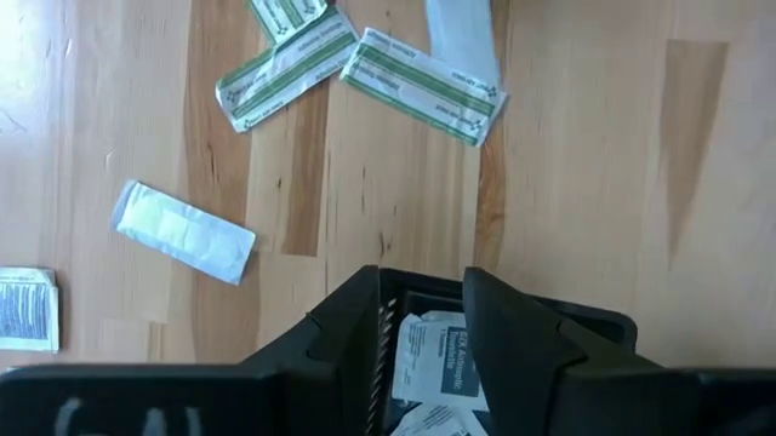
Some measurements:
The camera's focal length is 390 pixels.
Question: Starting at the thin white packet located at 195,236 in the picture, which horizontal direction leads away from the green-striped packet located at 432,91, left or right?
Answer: left

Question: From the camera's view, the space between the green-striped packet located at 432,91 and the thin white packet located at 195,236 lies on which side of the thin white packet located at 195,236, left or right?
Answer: right

